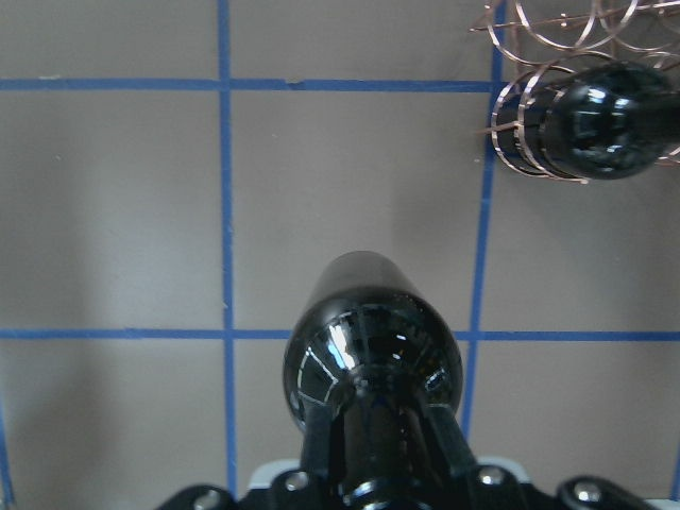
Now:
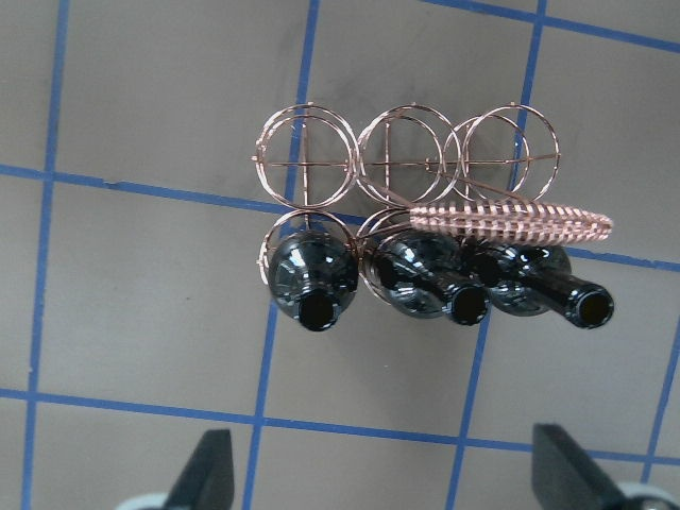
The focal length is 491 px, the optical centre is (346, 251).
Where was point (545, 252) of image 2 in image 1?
out of view
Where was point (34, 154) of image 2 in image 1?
[206, 61]
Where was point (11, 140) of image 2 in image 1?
[178, 47]
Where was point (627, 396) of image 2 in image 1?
out of view
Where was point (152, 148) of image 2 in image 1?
[335, 34]
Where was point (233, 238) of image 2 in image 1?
[433, 130]
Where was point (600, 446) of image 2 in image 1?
out of view
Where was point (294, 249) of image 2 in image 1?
[590, 89]
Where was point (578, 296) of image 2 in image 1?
out of view
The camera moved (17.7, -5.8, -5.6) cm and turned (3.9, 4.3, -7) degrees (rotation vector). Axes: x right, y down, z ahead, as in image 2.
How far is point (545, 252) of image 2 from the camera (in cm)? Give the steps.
In image 1: out of view, so can't triangulate
Depth by eye: about 37.4 cm
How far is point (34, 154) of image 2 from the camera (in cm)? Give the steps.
In image 1: (206, 61)
Lens distortion: small
With the camera's turn undone = (206, 61) rotated by (-3.9, -4.3, 7) degrees = (192, 77)
Disparity in x = 192 - 34 = 158 px
Pixels from centre = 192 - 346 = -154 px
Depth = (focal length * move right - pixels from centre * move ahead) / disparity = (491 * 17.7 - (-154) * (-5.6)) / 158 = (8690.7 - 862.4) / 158 = 7828.3 / 158 = 49.5 cm
